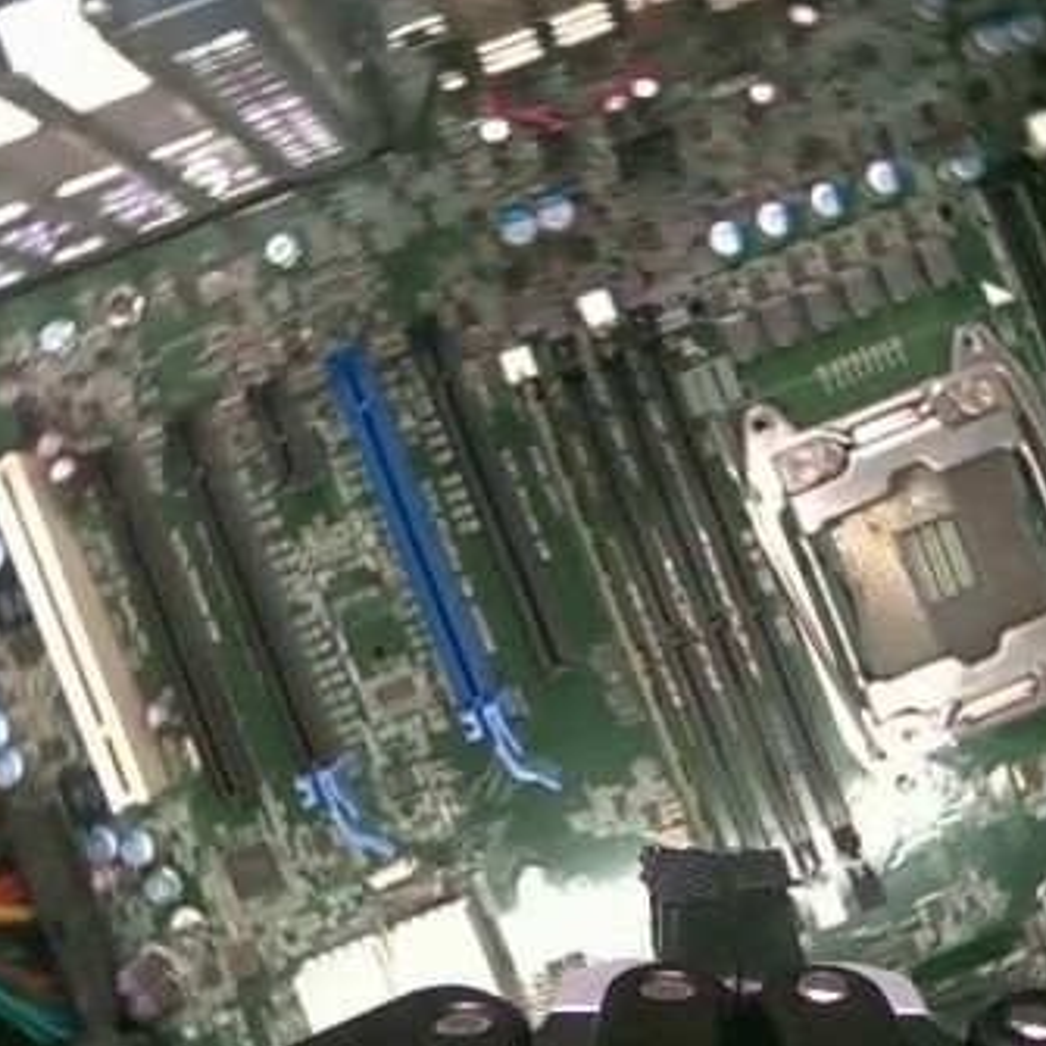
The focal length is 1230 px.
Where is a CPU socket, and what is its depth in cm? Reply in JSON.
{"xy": [944, 554], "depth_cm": 30.3}
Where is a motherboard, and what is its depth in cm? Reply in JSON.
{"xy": [741, 444], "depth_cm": 30.3}
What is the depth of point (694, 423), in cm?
30.2
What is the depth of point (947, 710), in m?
0.300
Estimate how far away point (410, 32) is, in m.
0.276
